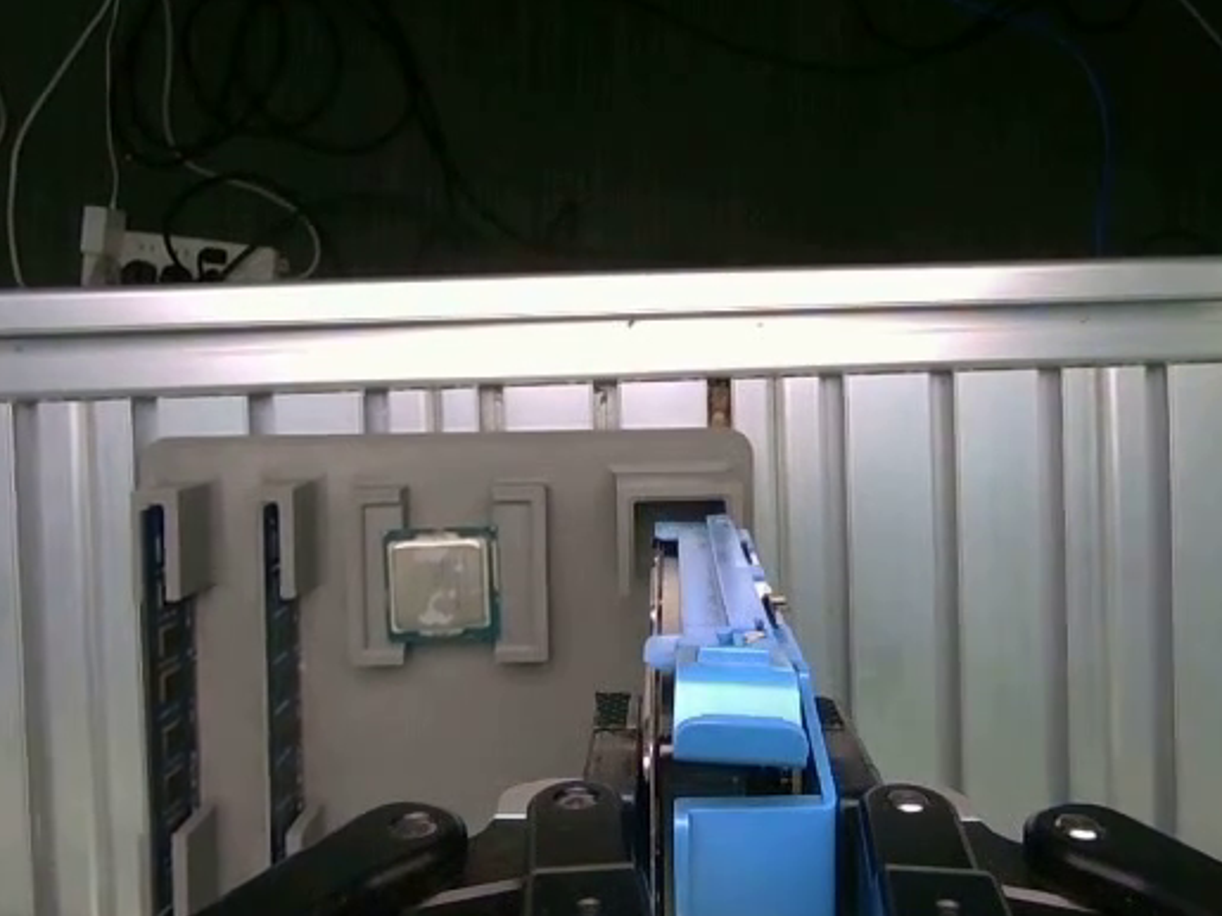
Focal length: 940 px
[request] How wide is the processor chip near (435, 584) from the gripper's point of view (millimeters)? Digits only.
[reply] 36
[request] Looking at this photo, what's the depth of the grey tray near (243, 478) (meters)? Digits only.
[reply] 0.314
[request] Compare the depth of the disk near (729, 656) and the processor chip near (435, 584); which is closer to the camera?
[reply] disk
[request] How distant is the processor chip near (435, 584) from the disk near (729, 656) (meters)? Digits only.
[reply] 0.185
